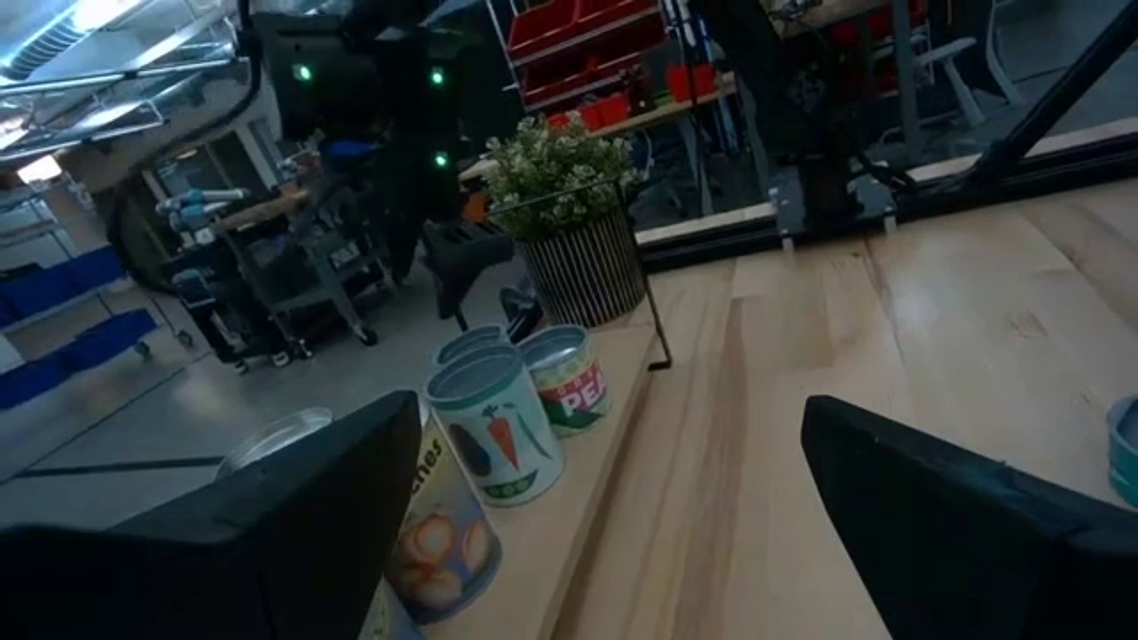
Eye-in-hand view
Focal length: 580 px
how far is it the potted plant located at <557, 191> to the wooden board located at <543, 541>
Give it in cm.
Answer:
approx. 38.9cm
